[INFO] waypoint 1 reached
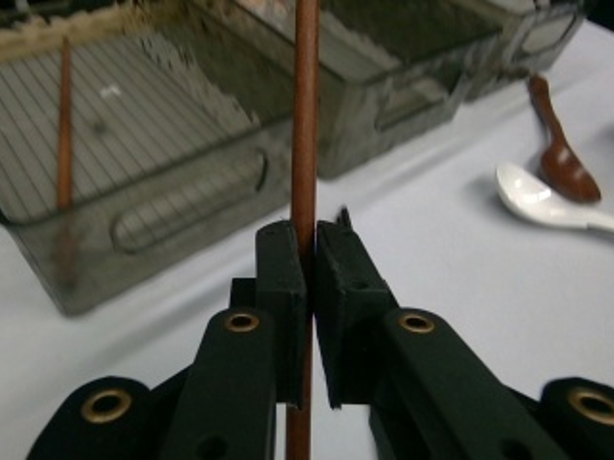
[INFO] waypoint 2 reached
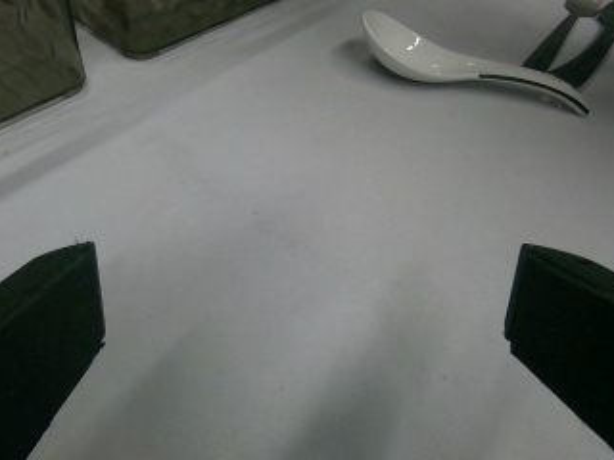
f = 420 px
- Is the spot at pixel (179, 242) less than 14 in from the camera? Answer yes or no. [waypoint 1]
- Yes
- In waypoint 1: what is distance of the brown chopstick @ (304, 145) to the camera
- 4.5 in
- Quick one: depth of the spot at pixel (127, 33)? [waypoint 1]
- 14.0 in
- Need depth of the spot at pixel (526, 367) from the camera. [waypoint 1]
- 9.1 in
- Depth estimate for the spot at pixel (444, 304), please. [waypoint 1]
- 9.6 in
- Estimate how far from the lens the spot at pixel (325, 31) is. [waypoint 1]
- 16.5 in
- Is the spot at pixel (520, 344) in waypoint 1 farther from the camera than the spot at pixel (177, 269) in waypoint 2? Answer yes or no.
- Yes
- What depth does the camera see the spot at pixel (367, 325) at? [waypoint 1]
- 3.1 in
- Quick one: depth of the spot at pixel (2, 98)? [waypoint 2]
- 5.7 in
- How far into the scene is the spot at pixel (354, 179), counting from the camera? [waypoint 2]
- 6.9 in
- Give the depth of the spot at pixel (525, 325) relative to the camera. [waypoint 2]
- 3.3 in
